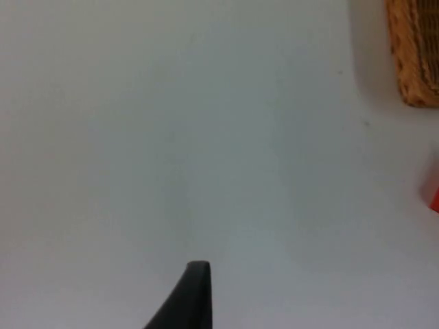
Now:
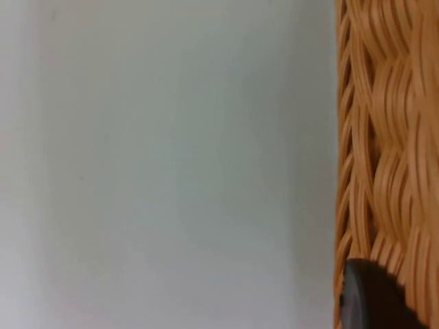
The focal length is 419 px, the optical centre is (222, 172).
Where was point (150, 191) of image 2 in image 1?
[201, 232]
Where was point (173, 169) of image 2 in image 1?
[216, 213]
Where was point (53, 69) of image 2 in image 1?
[125, 156]
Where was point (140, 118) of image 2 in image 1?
[188, 179]
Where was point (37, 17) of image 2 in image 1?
[112, 124]
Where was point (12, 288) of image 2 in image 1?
[110, 312]
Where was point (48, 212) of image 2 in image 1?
[130, 255]
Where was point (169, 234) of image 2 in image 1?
[219, 263]
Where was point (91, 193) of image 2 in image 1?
[158, 238]
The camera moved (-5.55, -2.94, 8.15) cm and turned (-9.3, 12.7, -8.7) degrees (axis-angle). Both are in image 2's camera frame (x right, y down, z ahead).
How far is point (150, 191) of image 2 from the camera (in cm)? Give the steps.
Same point in image 1: (201, 232)
Lens distortion: small
Corrected for the turn = (201, 232) rotated by (9.3, -12.7, 8.7) degrees = (102, 153)
Disparity in x = 102 - 150 = -48 px
Pixels from centre = 102 - 222 = -120 px
Depth = (focal length * move right - pixels from centre * move ahead) / disparity = (419 * (-5.55) - (-120) * 8.15) / (-48) = (-2325.45 - (-978)) / (-48) = -1347.45 / (-48) = 28.1 cm
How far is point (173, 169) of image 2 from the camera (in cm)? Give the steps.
Same point in image 1: (216, 213)
Lens distortion: small
Corrected for the turn = (216, 213) rotated by (9.3, -12.7, 8.7) degrees = (120, 136)
Disparity in x = 120 - 173 = -53 px
Pixels from centre = 120 - 222 = -102 px
Depth = (focal length * move right - pixels from centre * move ahead) / disparity = (419 * (-5.55) - (-102) * 8.15) / (-53) = (-2325.45 - (-831.3)) / (-53) = -1494.15 / (-53) = 28.2 cm
